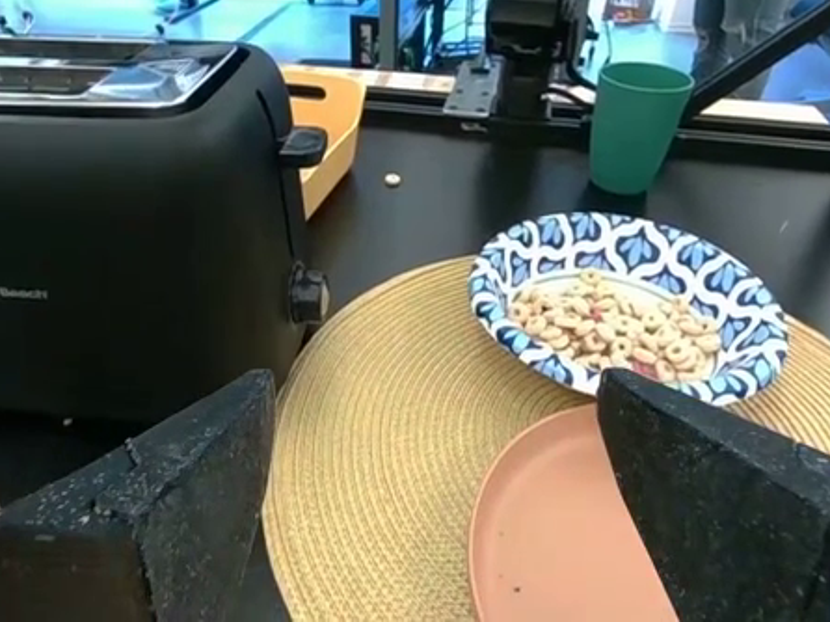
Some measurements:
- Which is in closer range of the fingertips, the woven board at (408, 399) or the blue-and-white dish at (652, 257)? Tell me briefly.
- Looks like the woven board.
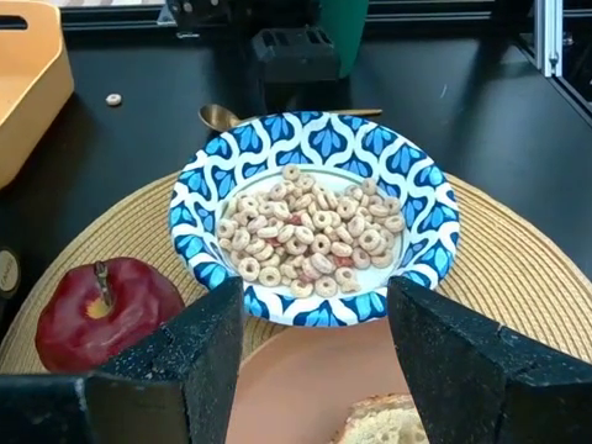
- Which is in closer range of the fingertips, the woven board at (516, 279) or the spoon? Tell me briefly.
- Looks like the woven board.
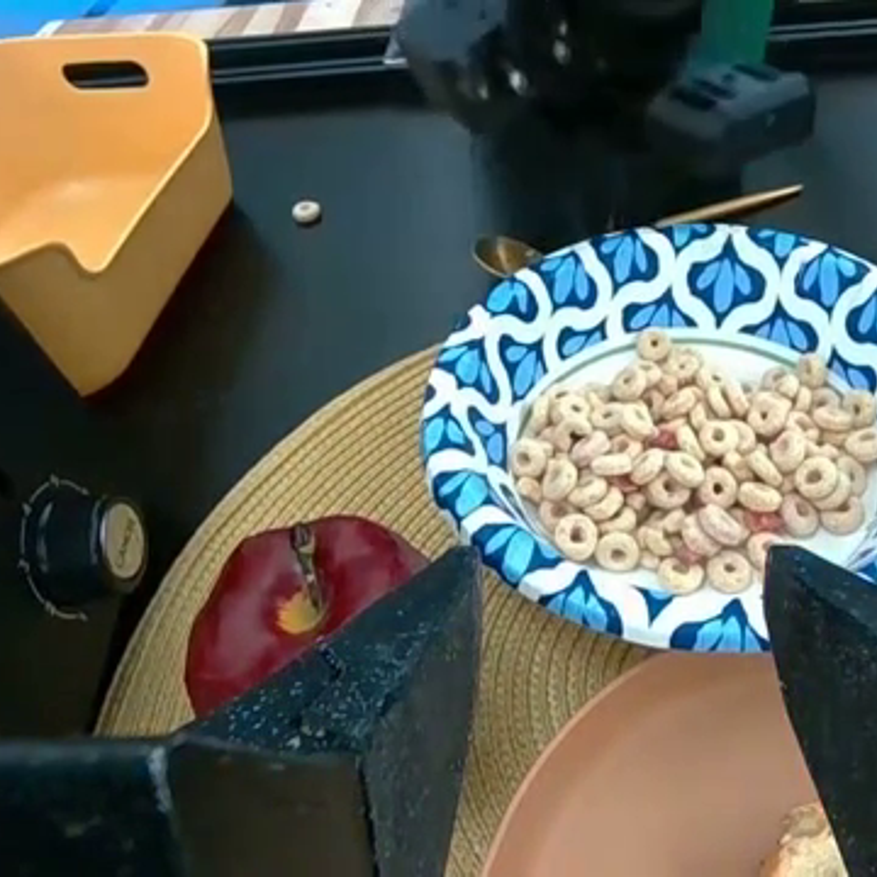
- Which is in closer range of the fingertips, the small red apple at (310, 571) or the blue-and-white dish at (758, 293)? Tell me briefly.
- Looks like the small red apple.
